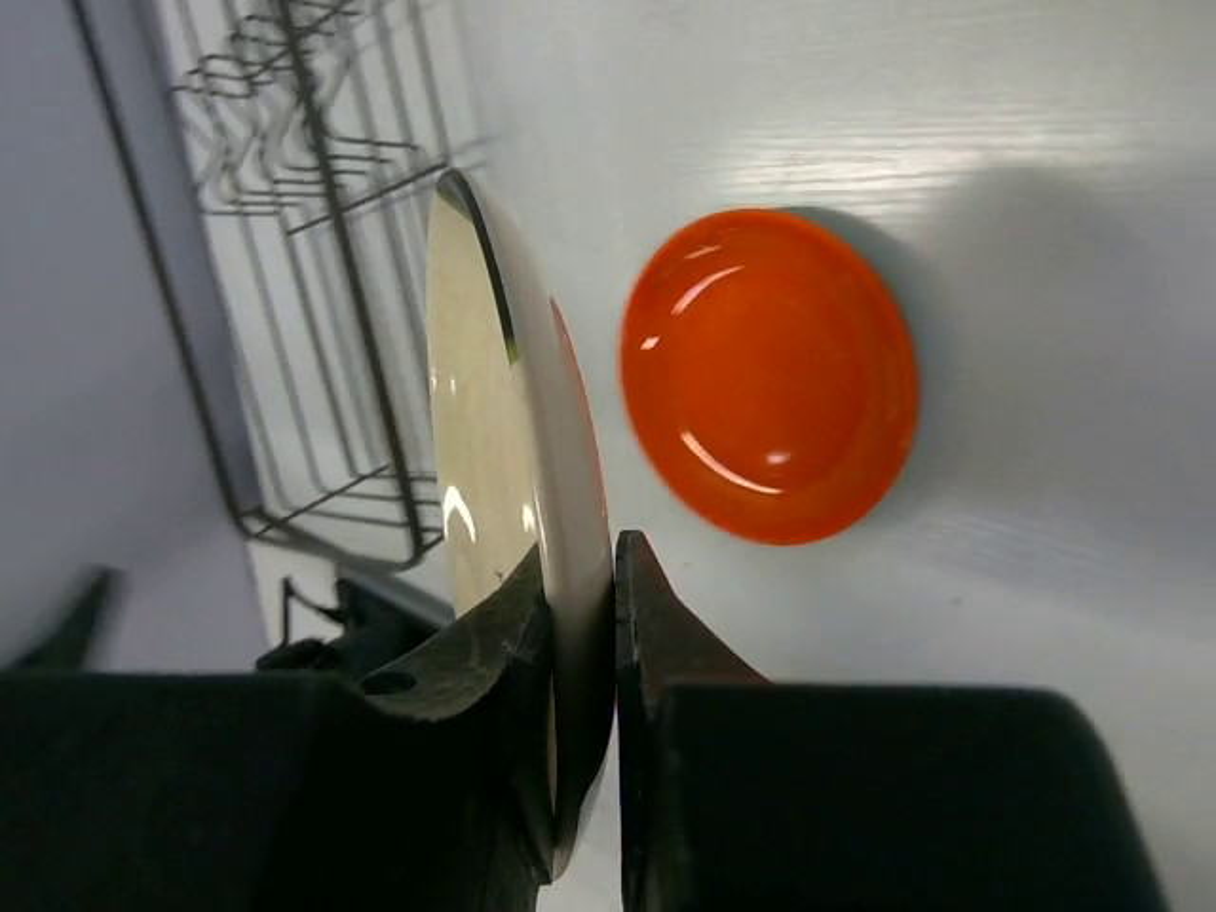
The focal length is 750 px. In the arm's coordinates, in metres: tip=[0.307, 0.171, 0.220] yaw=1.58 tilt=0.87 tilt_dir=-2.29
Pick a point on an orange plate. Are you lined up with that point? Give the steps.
Orange plate: at (770, 361)
Going straight down, the gripper lands at: (953, 371)
Error right in the image ≈ -0.079 m
Error up in the image ≈ -0.007 m
Image right, in the arm's axes = (cos(yaw), sin(yaw)) = (cos(1.58), sin(1.58)) = (-0.009, 1.000)
Image up, in the arm's axes = (-sin(yaw), cos(yaw)) = (-1.000, -0.009)
Move = error right * image right + error up * image up = -0.079 * (-0.009, 1.000) + (-0.007) * (-1.000, -0.009) = (0.008, -0.079) m
Goal = tip + move = (0.307, 0.171) + (0.008, -0.079) = (0.315, 0.092) m
Length of the move = sqrt(0.008^2 + (-0.079)^2) = 0.079 m
Lined up (within 0.02 m)? 0.079 >= 0.02, so no
